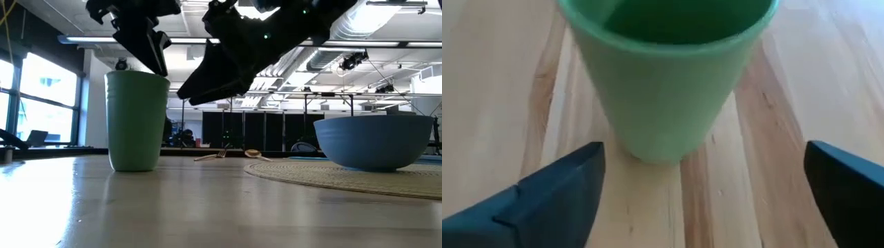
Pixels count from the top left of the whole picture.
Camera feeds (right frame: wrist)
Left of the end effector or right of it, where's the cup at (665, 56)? left
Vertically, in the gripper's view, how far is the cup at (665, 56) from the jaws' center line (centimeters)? 3.1 up
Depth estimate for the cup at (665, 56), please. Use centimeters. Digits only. 10.6
